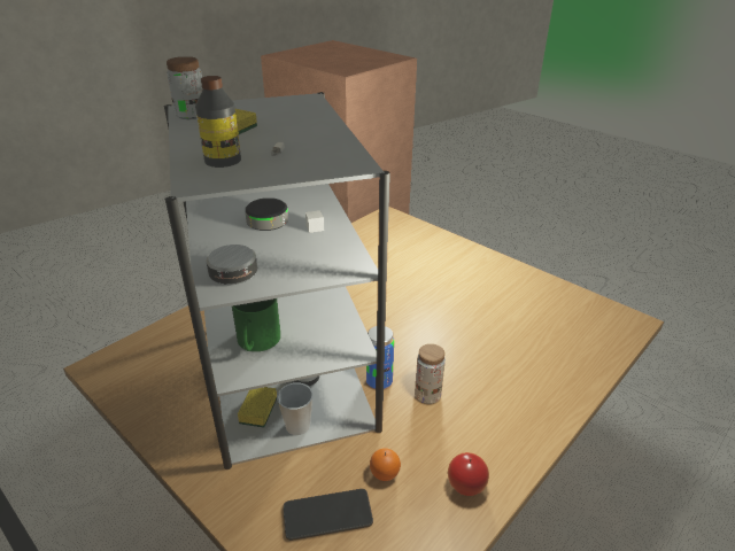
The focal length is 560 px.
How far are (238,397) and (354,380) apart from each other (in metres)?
0.269

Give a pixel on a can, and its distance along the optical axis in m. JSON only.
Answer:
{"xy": [267, 214], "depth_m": 1.099}

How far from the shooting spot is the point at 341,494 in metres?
1.069

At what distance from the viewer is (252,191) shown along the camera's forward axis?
0.823 meters

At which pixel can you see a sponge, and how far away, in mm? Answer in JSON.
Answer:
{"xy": [257, 406], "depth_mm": 1210}

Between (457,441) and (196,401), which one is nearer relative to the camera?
(457,441)

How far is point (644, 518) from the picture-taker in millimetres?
1904

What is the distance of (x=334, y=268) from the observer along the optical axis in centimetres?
100.5

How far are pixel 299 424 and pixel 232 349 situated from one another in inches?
8.27

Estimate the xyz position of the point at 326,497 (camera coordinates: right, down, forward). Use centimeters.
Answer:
(-7.7, 42.2, 106.2)

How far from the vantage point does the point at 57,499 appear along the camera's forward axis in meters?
1.952

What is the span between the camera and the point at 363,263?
1.018 meters

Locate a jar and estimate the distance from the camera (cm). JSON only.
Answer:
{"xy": [430, 373], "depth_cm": 121.1}

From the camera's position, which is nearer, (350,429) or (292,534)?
(292,534)

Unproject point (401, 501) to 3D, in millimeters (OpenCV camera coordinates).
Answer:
(65, 430, 1066)

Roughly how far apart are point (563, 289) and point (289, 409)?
0.922 metres

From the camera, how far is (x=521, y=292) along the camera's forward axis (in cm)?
163.1

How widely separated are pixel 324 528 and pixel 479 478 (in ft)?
0.978

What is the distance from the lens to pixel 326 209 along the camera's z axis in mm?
1192

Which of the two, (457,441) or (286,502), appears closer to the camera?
(286,502)
